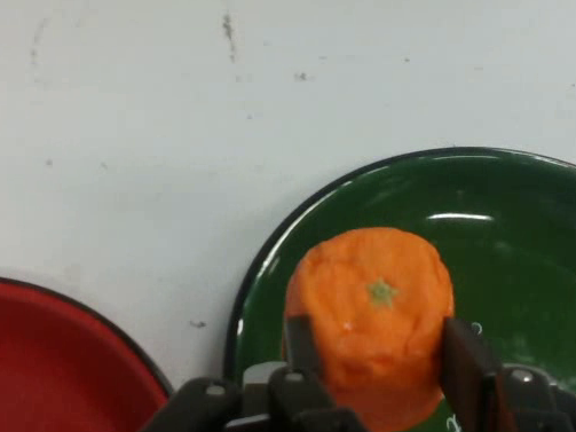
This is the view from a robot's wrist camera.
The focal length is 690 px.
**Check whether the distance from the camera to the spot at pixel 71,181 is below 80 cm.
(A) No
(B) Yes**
B

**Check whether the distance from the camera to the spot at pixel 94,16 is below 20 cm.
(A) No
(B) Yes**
A

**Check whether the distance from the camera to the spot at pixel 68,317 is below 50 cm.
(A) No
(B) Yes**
B

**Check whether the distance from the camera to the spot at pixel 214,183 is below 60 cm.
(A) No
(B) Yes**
B

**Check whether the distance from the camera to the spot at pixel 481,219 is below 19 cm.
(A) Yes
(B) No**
B

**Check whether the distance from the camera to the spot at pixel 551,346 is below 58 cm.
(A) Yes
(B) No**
A

